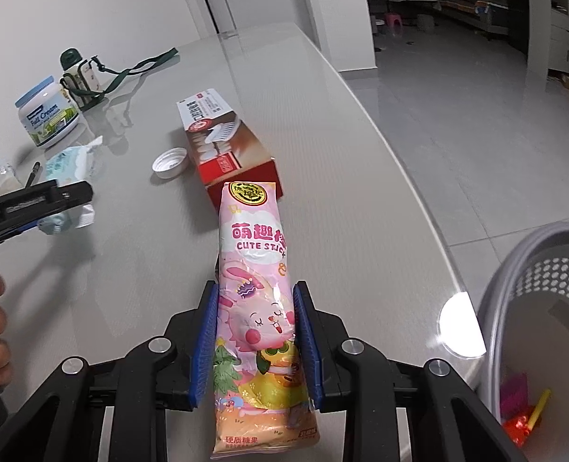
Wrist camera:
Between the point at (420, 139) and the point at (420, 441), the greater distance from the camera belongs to the point at (420, 139).
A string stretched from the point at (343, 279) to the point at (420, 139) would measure 1527 mm.
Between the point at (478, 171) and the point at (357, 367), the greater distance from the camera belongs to the point at (478, 171).
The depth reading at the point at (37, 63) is 594 mm.
